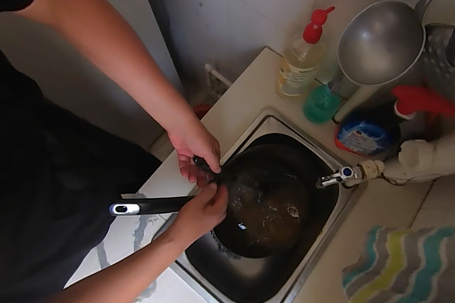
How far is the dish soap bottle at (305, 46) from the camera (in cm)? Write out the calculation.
Endpoints: (319, 8), (289, 97)
Actual size ≈ 21.8 cm
Apparent size = sqrt((319 - 289)^2 + (97 - 8)^2) = 94 px
Focal length ≈ 240 px
Distance = focal length * actual size / apparent size = 240 * 21.8 / 94 = 55.7 cm
